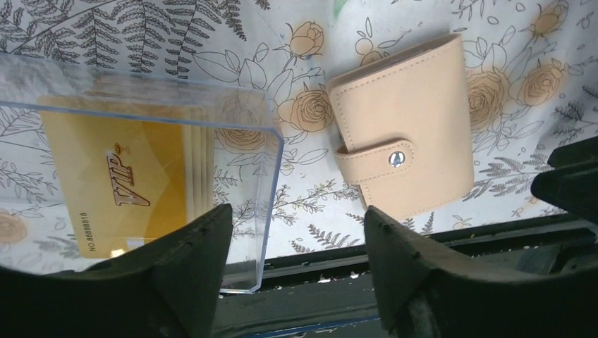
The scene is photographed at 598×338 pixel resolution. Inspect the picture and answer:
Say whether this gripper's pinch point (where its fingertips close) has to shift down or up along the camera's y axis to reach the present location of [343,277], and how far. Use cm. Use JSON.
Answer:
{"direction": "down", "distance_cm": 7.1}

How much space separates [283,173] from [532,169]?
0.614 feet

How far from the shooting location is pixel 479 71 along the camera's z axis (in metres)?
0.182

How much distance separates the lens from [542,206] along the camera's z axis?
0.246 m

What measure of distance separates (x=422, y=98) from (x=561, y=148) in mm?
117

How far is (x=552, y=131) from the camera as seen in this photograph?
0.210 metres

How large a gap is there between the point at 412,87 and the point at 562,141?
14.0 centimetres

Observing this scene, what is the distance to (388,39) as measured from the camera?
16.6 centimetres

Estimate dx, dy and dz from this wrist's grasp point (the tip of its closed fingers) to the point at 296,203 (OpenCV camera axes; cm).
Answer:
(-0.1, 0.4, 6.5)

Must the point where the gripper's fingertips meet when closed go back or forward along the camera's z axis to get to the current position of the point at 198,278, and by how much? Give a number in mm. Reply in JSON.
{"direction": "back", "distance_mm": 50}

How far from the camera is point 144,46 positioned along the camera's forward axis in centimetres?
15.3

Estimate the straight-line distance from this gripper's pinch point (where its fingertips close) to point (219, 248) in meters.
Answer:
0.042

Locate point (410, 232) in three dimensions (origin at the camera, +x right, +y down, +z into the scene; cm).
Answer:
(3.8, 2.1, 10.5)

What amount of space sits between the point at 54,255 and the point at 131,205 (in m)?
0.118

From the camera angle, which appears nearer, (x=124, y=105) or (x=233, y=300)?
(x=124, y=105)

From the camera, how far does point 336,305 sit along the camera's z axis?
275mm

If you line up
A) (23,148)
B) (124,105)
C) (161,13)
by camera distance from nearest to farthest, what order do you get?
(124,105) < (161,13) < (23,148)

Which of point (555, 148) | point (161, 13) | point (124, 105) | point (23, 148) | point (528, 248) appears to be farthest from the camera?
point (528, 248)

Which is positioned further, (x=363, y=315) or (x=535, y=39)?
(x=363, y=315)

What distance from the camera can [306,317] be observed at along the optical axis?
278mm

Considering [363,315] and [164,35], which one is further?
[363,315]

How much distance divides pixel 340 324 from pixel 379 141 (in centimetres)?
19.5

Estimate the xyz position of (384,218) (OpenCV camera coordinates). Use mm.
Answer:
(34, 19, 121)

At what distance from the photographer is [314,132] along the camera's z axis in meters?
0.188

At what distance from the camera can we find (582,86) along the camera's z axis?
19.6 cm

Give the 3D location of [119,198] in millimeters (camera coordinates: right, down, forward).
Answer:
(-87, 12, 144)

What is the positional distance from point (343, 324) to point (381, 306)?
19.2 centimetres
